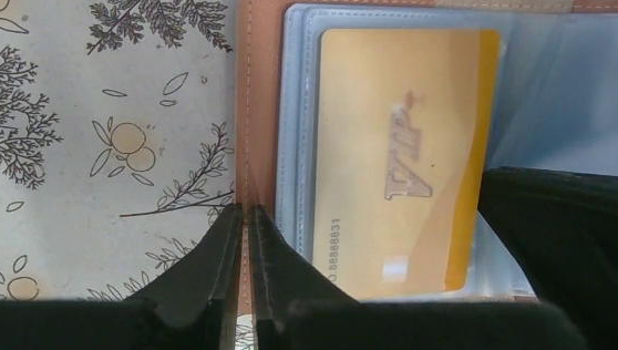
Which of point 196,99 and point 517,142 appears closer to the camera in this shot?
point 196,99

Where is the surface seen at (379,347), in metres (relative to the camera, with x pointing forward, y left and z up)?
(0.033, -0.005, -0.011)

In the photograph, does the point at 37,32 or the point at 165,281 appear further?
the point at 37,32

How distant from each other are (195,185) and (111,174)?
0.085ft

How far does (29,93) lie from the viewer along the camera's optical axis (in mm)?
128

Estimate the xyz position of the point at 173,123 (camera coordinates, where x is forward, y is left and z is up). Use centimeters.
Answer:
(14.0, 4.1, 1.6)

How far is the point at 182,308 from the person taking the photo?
0.071m

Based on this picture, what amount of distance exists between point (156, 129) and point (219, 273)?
6.6cm

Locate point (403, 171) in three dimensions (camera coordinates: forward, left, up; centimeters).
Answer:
(14.8, -2.8, 0.1)

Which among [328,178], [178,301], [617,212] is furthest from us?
[328,178]

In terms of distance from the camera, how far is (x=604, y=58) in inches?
6.22

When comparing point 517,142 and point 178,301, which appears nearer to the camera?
point 178,301

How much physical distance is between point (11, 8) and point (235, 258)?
3.70 inches

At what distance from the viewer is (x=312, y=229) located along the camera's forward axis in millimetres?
150

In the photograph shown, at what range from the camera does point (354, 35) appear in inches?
5.26

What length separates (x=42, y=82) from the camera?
0.418 feet

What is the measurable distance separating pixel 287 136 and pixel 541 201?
73 millimetres

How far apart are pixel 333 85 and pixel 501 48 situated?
0.175 ft

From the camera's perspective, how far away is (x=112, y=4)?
12.6 cm

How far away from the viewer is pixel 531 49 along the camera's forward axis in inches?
6.03

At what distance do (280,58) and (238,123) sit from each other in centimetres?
2.3

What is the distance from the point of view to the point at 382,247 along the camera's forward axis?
0.155 metres

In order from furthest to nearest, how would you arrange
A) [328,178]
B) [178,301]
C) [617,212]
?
[328,178] → [617,212] → [178,301]
